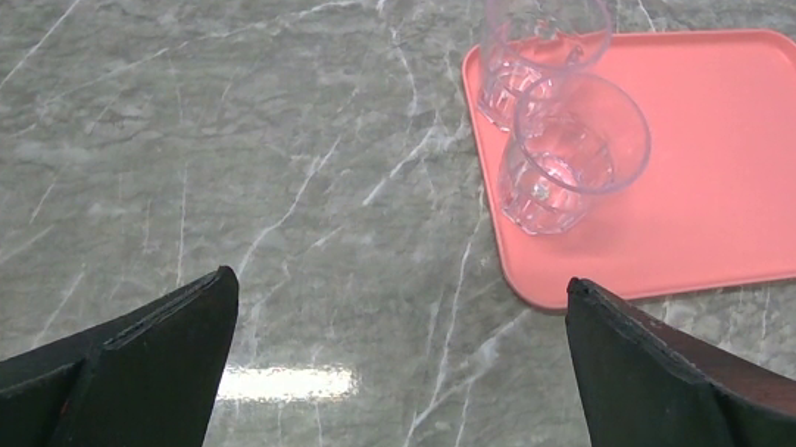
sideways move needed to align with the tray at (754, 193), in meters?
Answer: right by 0.259 m
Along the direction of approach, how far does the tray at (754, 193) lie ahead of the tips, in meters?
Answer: 0.220 m
